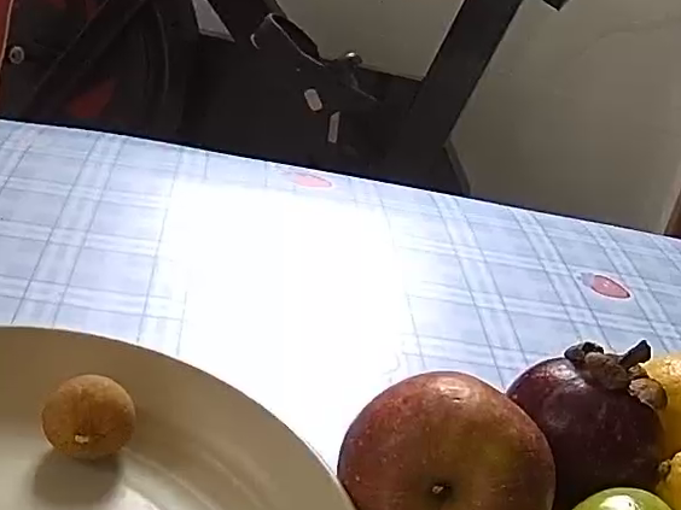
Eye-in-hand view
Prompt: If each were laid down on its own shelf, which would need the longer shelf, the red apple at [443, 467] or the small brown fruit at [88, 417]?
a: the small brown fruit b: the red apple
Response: b

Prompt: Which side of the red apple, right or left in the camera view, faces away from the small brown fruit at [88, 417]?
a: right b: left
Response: a

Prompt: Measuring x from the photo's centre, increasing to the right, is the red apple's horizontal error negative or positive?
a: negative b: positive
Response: b

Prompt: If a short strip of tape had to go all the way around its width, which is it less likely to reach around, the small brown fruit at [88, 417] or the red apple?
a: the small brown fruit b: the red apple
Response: b

